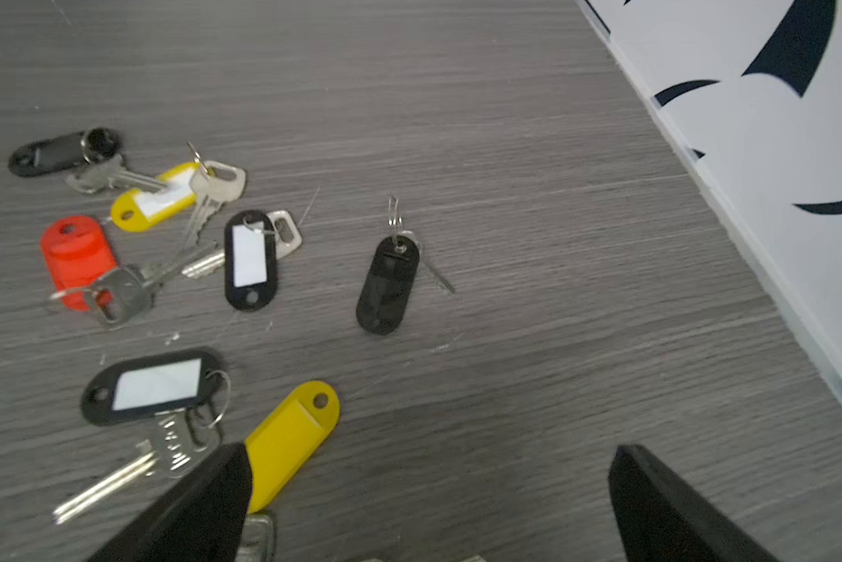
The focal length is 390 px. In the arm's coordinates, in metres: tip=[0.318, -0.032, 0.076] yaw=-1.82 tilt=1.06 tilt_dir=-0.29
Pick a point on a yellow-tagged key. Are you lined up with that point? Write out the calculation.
Yellow-tagged key: pixel (293, 441)
Where the gripper would land if lowered straight down: (432, 484)
Offset right in the image: about -0.054 m
Offset up in the image: about 0.012 m
Image right, in the arm's axes = (cos(yaw), sin(yaw)) = (cos(-1.82), sin(-1.82)) = (-0.247, -0.969)
Image up, in the arm's axes = (-sin(yaw), cos(yaw)) = (0.969, -0.247)
Move = offset right * image right + offset up * image up = -0.054 * (-0.247, -0.969) + 0.012 * (0.969, -0.247) = (0.025, 0.049) m
Goal = tip + move = (0.318, -0.032) + (0.025, 0.049) = (0.343, 0.017) m
Length of the move = sqrt(0.025^2 + 0.049^2) = 0.055 m
Lined up (within 0.02 m)? 0.055 >= 0.02, so no
